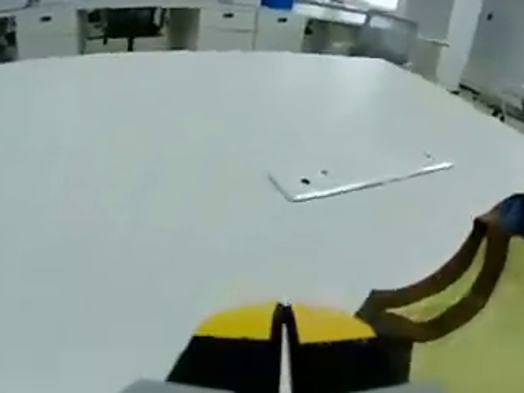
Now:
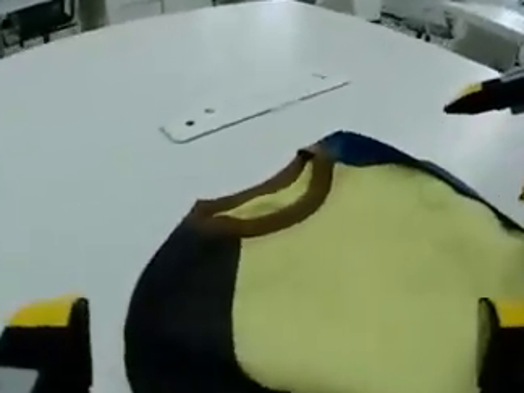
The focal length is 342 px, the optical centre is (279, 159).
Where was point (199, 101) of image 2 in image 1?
[310, 158]
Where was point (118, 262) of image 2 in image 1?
hidden
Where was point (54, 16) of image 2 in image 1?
[142, 22]
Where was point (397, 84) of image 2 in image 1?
[494, 175]
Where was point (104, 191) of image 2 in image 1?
[207, 238]
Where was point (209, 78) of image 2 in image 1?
[318, 134]
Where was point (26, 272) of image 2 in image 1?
[105, 310]
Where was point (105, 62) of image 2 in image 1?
[207, 89]
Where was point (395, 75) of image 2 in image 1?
[492, 164]
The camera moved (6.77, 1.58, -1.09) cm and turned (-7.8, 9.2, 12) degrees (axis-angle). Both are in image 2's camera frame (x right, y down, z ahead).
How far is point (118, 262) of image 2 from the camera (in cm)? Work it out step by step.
Match in image 1: hidden, so can't triangulate
Depth by eye: about 22.7 cm
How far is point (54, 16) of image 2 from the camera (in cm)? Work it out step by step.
Match in image 1: (142, 22)
Lens distortion: too large to triangulate
Depth by eye: about 225.6 cm
